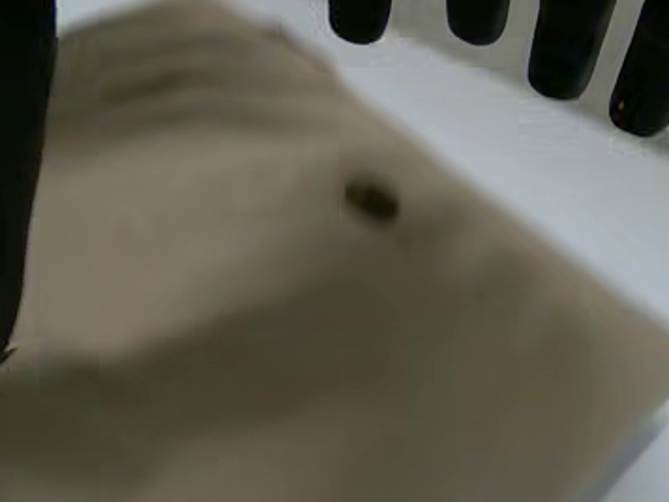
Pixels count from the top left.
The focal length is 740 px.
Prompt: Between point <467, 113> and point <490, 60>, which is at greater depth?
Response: point <490, 60>

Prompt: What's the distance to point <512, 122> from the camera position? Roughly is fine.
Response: 57cm

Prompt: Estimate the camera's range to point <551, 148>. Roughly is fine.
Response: 54cm

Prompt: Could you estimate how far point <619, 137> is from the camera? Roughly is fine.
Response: 61cm

